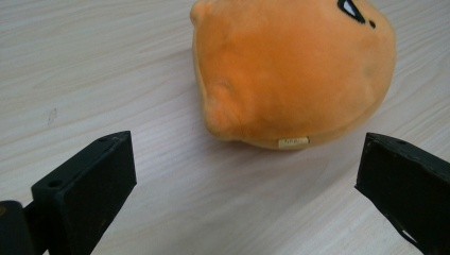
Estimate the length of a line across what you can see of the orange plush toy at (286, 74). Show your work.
Physical size ≈ 12.5 cm
Edges: (196, 74), (392, 74)
Size in the image = 392 - 196 = 196 px
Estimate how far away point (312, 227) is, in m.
0.169
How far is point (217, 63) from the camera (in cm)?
14.2
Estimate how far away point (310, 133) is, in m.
0.135
